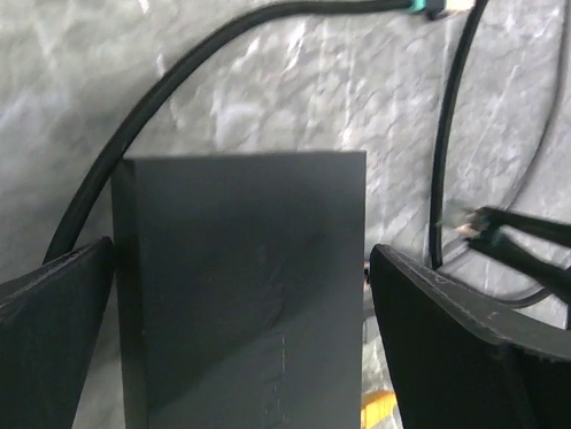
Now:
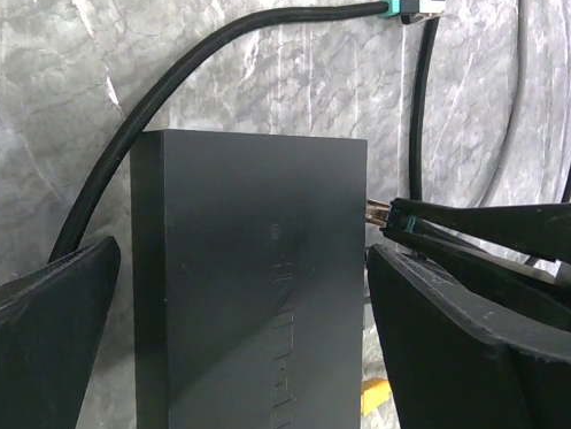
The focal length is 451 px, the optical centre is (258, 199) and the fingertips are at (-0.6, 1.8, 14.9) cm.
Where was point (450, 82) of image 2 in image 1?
[491, 92]
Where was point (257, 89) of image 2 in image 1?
[299, 80]
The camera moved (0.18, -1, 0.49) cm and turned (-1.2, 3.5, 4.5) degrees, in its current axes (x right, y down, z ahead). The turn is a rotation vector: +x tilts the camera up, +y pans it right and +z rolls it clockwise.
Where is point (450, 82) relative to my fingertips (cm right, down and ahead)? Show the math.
In image 1: (491, 92)
Lens distortion: small
Corrected for the turn = (491, 92) rotated by (1.2, -3.5, -4.5) degrees = (449, 69)
Parallax in y = 69 - 82 = -13 px
Pixels from centre = 69 - 199 = -130 px
Depth = (focal length * move down - pixels from centre * move ahead) / parallax = (451 * (-1) - (-130) * 0.49) / (-13) = (-451 - (-63.7)) / (-13) = -387.3 / (-13) = 29.8 cm
Right of the camera ≈ 12.9 cm
Down from the camera ≈ -7.8 cm
Offset = (right, down, depth) - fingertips = (12.9, -7.8, 29.8) - (-0.6, 1.8, 14.9) = (13.5, -9.6, 14.9) cm
If I closed now, would that point be between the fingertips? no
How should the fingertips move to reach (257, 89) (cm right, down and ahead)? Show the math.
In image 1: (299, 80)
Lens distortion: small
Corrected for the turn = (299, 80) rotated by (1.2, -3.5, -4.5) degrees = (262, 68)
Parallax in y = 68 - 89 = -21 px
Pixels from centre = 68 - 199 = -131 px
Depth = (focal length * move down - pixels from centre * move ahead) / parallax = (451 * (-1) - (-131) * 0.49) / (-21) = (-451 - (-64.19)) / (-21) = -386.81 / (-21) = 18.4 cm
Right of the camera = (x - centre x) * depth / focal length = (257 - 258) * 18.4 / 451 = 0.0 cm
Down from the camera = (y - centre y) * depth / focal length = (89 - 199) * 18.4 / 451 = -4.5 cm
Offset = (right, down, depth) - fingertips = (0.0, -4.5, 18.4) - (-0.6, 1.8, 14.9) = (0.6, -6.3, 3.5) cm
If I closed now, would that point be between the fingertips? no
